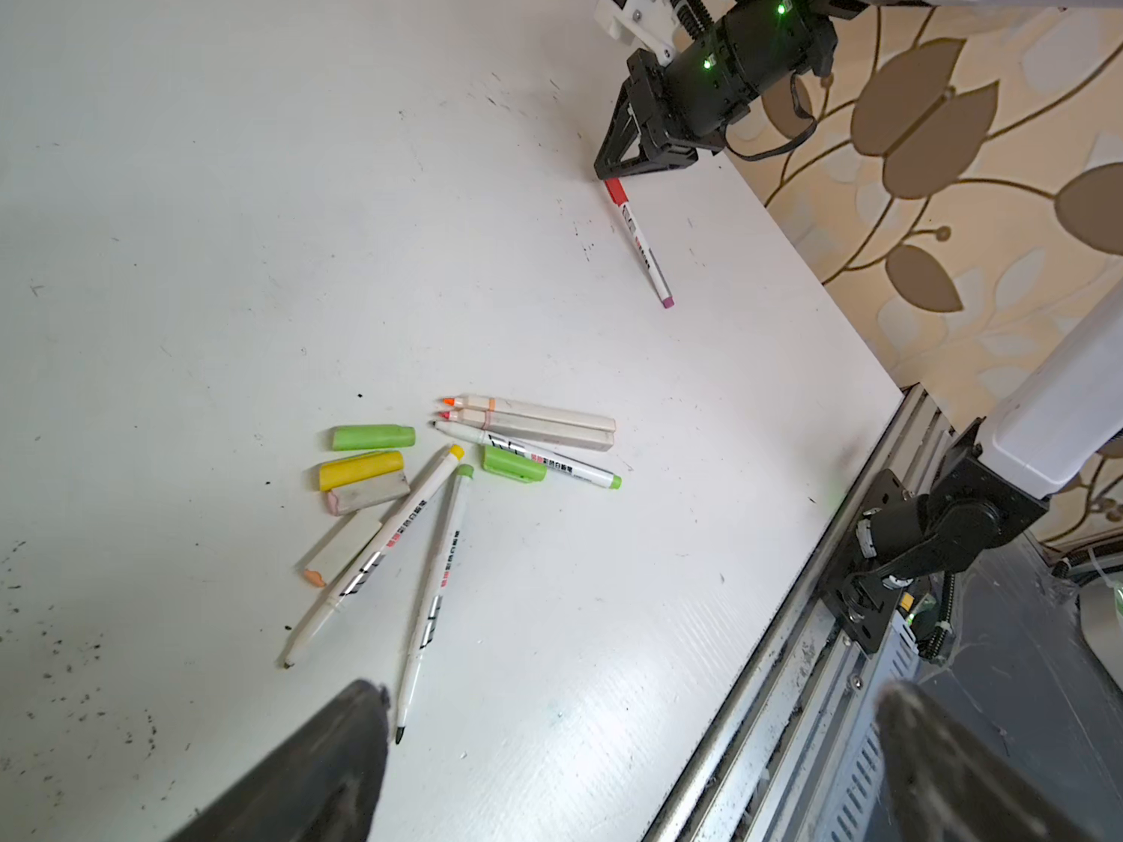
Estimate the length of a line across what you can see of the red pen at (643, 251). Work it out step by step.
Actual span: about 13.1 cm
Edges: (610, 178), (670, 307)
Span in the image = sqrt((670 - 610)^2 + (307 - 178)^2) = 142 px
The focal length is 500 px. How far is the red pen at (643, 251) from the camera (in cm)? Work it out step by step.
Depth = focal length * actual span / span in the image = 500 * 13.1 / 142 = 46.1 cm
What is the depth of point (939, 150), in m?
0.59
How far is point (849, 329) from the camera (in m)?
0.65
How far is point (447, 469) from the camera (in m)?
0.30
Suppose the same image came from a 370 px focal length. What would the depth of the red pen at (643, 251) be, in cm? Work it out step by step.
Depth = focal length * actual span / span in the image = 370 * 13.1 / 142 = 34.1 cm
